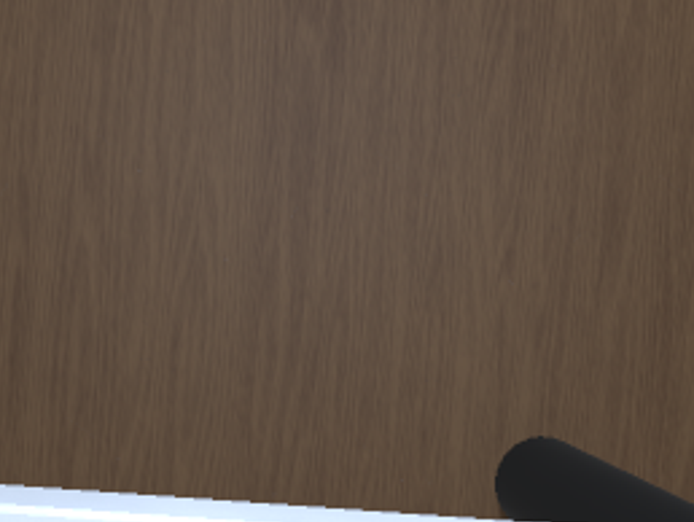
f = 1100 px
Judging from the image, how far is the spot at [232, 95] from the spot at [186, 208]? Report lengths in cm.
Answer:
I'd say 11 centimetres.
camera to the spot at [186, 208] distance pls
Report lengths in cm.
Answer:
Approximately 102 centimetres.
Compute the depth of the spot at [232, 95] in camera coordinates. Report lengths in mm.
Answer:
It's about 1025 millimetres away.
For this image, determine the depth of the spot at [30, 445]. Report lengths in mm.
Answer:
Maybe 997 millimetres.
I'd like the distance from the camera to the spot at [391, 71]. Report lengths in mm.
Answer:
About 1045 millimetres from the camera.
